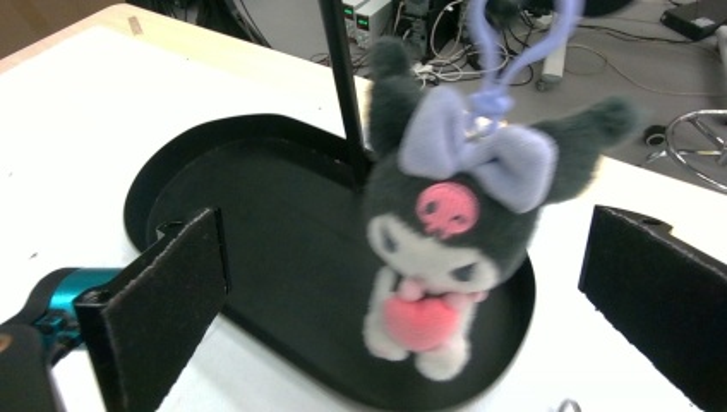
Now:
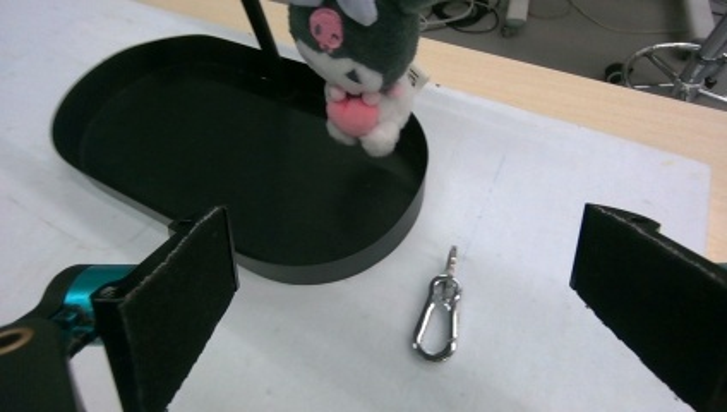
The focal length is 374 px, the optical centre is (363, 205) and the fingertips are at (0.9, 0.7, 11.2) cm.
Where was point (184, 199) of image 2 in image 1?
[253, 300]
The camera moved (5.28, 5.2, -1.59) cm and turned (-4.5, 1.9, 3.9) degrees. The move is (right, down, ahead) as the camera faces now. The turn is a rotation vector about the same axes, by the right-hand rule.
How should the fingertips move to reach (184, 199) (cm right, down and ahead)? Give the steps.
In image 1: (253, 300)
Lens distortion: small
With the camera's turn undone = (253, 300) rotated by (4.5, -1.9, -3.9) degrees = (247, 278)
Disparity in y = 278 - 199 = 79 px
Pixels from centre = 278 - 205 = 73 px
Depth = (focal length * move down - pixels from centre * move ahead) / disparity = (374 * 5.2 - 73 * (-1.59)) / 79 = (1944.8 - (-116.07)) / 79 = 2060.87 / 79 = 26.1 cm
Right of the camera = (x - centre x) * depth / focal length = (184 - 363) * 26.1 / 374 = -12.5 cm
Down from the camera = (y - centre y) * depth / focal length = (199 - 205) * 26.1 / 374 = -0.4 cm
Offset = (right, down, depth) - fingertips = (-12.5, -0.4, 26.1) - (0.9, 0.7, 11.2) = (-13.4, -1.1, 14.9) cm
Between the fingers? no
